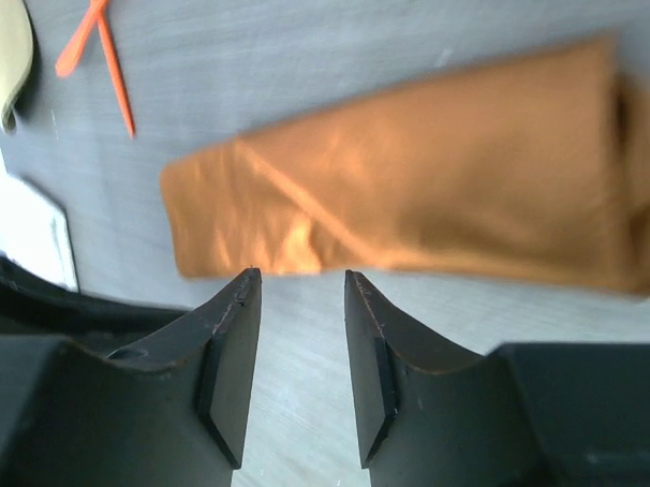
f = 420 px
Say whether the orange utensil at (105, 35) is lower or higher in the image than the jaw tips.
higher

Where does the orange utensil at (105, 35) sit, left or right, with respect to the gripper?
left

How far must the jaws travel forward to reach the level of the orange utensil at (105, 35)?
24.2 cm

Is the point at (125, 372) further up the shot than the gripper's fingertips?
no

